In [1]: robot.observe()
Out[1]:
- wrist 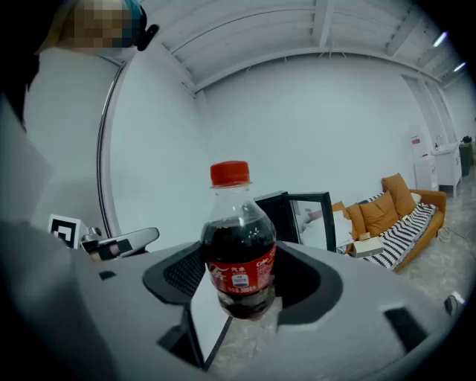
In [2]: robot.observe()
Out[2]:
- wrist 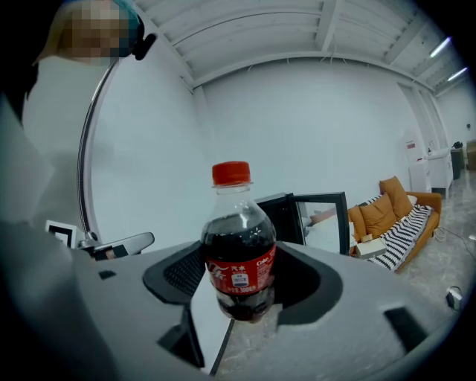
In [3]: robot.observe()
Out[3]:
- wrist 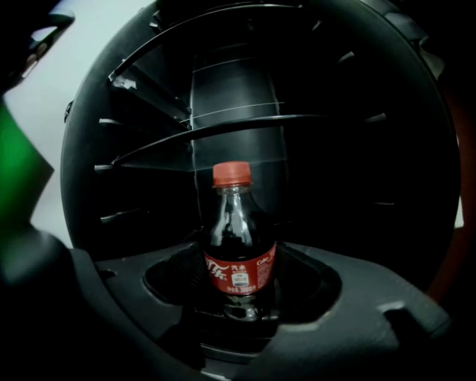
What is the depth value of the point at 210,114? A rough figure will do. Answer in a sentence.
The point at 210,114 is at a depth of 31 cm.
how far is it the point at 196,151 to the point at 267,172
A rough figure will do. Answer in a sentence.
The estimated distance from the point at 267,172 to the point at 196,151 is 23 cm.
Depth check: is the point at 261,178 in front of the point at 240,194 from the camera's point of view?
no
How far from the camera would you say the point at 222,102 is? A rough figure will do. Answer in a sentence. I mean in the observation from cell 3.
The depth of the point at 222,102 is 31 cm.
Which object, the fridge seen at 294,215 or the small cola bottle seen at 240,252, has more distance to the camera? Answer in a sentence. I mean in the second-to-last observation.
Between the fridge seen at 294,215 and the small cola bottle seen at 240,252, the greater distance from the camera belongs to the fridge.
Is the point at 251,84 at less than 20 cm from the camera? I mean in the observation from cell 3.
no
